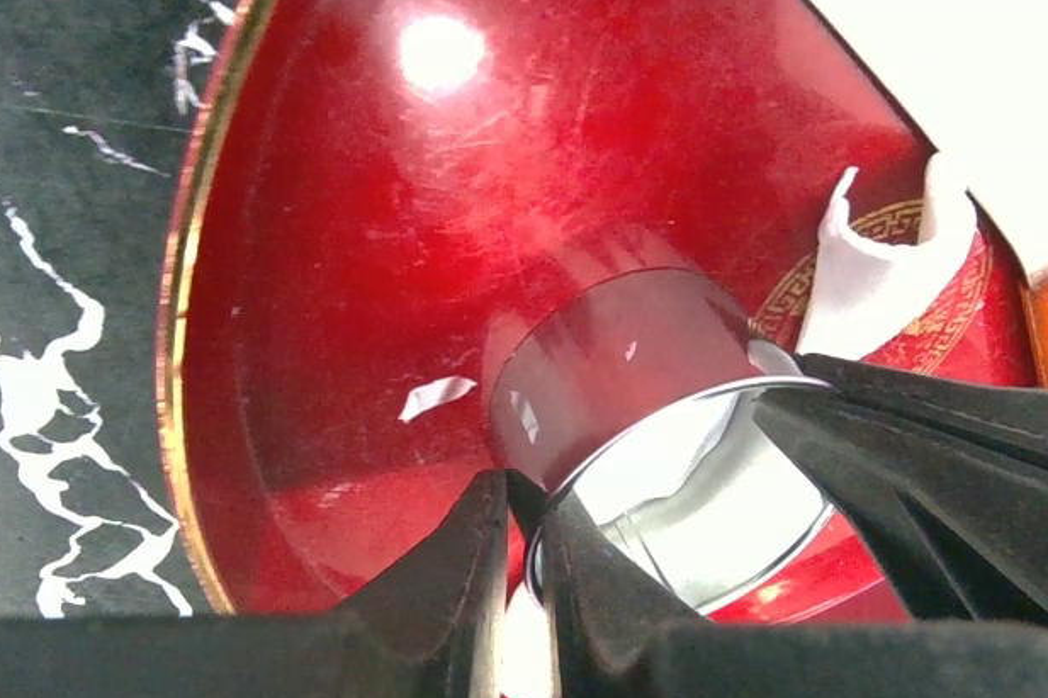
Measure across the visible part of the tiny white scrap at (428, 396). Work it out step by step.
Actual size ~ 1.5 cm
Edges: (401, 409), (469, 378)
Size in the image = sqrt((469 - 401)**2 + (409 - 378)**2) = 75 px
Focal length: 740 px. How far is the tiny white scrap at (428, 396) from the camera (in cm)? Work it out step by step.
Distance = focal length * actual size / size in the image = 740 * 1.5 / 75 = 14.8 cm
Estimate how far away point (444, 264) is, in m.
0.125
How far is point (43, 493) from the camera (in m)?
0.132
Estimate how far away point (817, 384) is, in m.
0.127
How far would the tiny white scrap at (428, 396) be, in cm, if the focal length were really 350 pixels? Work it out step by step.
Distance = focal length * actual size / size in the image = 350 * 1.5 / 75 = 7.0 cm
